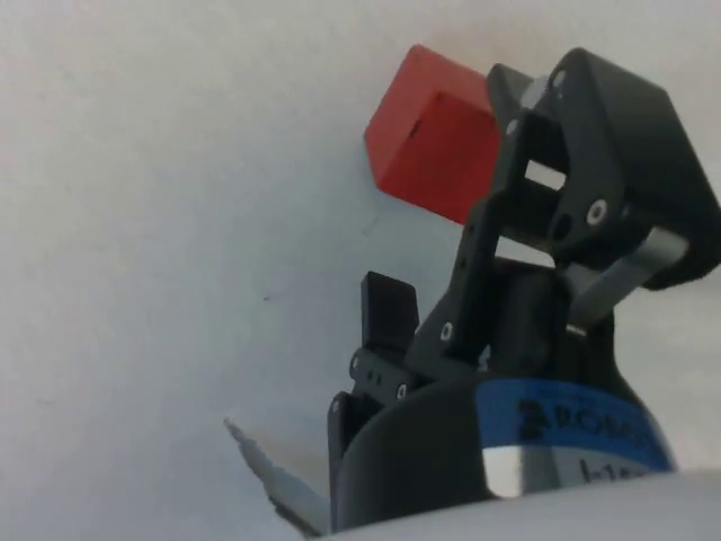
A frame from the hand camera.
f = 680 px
Operator: Along the viewing direction, how far away is the spot at (x=270, y=83)? Tell me briefly.
Robot: The spot at (x=270, y=83) sits about 298 mm away.
Operator: Along the viewing direction, how far away is the spot at (x=702, y=25)? Tell me briefly.
Robot: The spot at (x=702, y=25) sits about 299 mm away.
Operator: Along the viewing direction, how far away is the spot at (x=408, y=185)? Tell me briefly.
Robot: The spot at (x=408, y=185) sits about 276 mm away.
Operator: Along the viewing direction, how far away is the spot at (x=197, y=103)? Tell me briefly.
Robot: The spot at (x=197, y=103) sits about 300 mm away.
Operator: Along the viewing direction, how far away is the spot at (x=26, y=514)? Tell me briefly.
Robot: The spot at (x=26, y=514) sits about 468 mm away.
Operator: Along the viewing direction, how far away is the spot at (x=336, y=340)? Tell me briefly.
Robot: The spot at (x=336, y=340) sits about 394 mm away.
Operator: How far off is the spot at (x=117, y=88) from whoever took this picture? Tell me briefly.
Robot: Looks like 293 mm.
